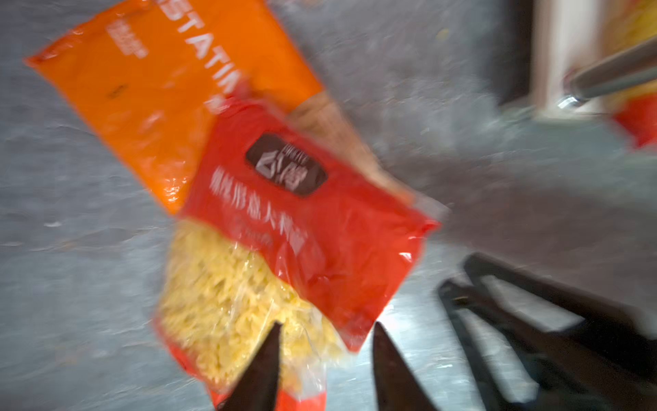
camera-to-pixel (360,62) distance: 23.6 centimetres
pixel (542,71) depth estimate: 19.9 centimetres
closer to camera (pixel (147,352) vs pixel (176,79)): Pixel (176,79)
